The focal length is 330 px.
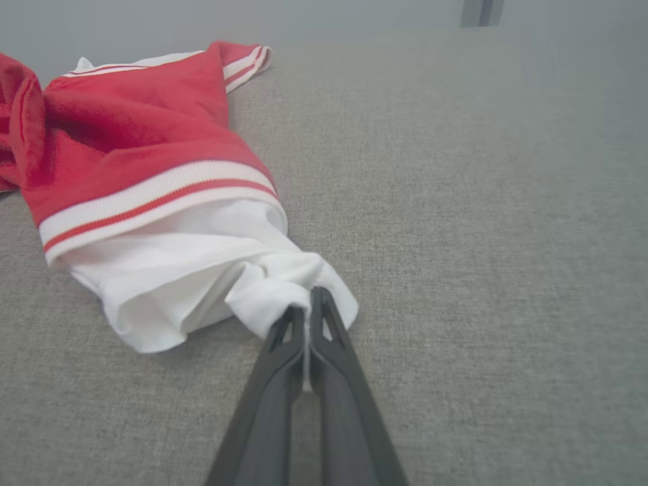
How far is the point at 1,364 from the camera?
0.370 ft

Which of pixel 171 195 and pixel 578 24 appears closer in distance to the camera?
pixel 171 195

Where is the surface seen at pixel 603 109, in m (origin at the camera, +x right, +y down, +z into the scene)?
(0.154, -0.074, 0.194)

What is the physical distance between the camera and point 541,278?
4.71 inches

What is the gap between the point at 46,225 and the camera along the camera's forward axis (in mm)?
105

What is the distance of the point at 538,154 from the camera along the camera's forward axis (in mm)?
165

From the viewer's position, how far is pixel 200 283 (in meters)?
0.096

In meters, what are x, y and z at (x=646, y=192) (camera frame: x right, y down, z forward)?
(0.135, -0.021, 0.145)

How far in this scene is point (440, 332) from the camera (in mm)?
109

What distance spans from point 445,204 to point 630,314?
7.2 cm

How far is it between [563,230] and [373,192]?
75 millimetres

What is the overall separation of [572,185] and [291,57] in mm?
244

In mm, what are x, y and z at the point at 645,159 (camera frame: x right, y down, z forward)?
(148, -38, 160)

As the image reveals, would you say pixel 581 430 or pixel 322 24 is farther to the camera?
pixel 322 24

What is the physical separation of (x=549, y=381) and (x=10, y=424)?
17.6 cm

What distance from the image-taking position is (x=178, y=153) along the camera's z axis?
0.115m

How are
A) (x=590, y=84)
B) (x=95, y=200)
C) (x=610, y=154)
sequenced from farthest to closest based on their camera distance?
(x=590, y=84)
(x=610, y=154)
(x=95, y=200)

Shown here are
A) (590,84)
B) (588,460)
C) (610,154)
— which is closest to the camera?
(588,460)

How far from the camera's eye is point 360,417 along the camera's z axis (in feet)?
0.192

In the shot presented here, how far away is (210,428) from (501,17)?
75.6 centimetres

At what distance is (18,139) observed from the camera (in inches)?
5.64

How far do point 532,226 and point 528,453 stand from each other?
83 millimetres

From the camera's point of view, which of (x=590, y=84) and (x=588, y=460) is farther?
(x=590, y=84)
